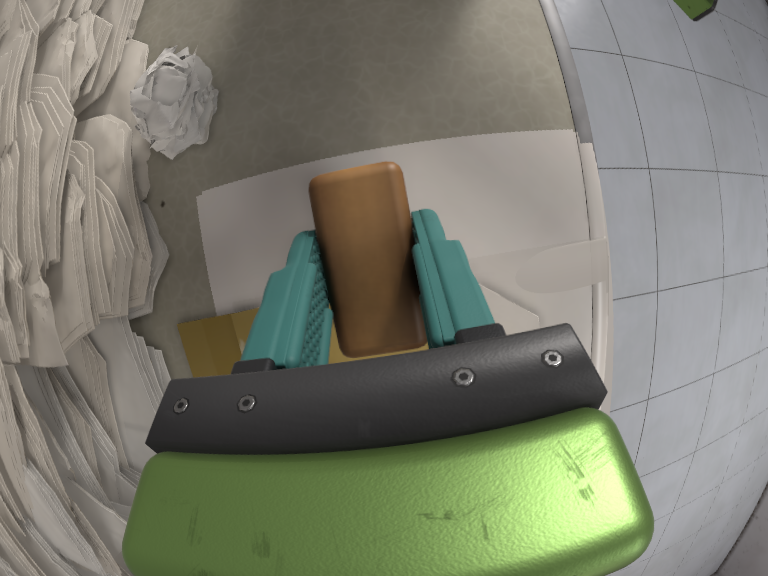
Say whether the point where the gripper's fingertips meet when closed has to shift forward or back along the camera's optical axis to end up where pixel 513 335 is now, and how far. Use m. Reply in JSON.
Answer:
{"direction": "back", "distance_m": 0.086}

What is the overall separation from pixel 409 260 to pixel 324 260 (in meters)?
0.034

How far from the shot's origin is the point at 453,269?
104 millimetres

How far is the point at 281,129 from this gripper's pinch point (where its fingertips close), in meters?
0.115

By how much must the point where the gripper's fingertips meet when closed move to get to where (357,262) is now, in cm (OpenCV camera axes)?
(-0.4, 0.8, -1.5)

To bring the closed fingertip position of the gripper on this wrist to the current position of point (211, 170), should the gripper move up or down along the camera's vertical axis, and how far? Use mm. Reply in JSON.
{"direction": "up", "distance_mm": 62}

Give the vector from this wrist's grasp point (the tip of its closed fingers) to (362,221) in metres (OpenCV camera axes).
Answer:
(-0.002, -0.008, -0.018)

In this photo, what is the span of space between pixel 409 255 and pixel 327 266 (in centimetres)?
3.3

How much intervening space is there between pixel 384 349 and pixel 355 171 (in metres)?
0.074

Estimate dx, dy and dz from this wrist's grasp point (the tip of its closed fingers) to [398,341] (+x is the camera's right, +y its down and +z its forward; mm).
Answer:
(12, 40, -11)

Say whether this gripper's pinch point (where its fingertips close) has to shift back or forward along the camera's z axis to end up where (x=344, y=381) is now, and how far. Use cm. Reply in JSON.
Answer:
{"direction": "back", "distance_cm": 8.7}

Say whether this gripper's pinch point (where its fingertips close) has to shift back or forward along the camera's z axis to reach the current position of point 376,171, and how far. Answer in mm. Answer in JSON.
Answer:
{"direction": "back", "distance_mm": 21}

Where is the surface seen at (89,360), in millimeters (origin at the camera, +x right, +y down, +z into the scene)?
(-230, 57, 197)

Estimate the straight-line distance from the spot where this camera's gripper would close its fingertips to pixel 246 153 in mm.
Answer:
122

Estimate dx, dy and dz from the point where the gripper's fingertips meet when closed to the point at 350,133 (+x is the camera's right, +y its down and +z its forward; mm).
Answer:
(-14, -78, 49)

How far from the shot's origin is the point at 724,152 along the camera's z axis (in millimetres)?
790

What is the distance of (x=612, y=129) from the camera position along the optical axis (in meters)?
0.820

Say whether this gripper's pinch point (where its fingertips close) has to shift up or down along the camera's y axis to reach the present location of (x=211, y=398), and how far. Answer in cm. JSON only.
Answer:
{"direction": "down", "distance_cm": 4.2}

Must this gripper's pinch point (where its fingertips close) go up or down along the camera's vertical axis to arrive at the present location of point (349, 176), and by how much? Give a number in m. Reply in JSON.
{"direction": "up", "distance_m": 0.026}

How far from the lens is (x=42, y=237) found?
14.0 cm
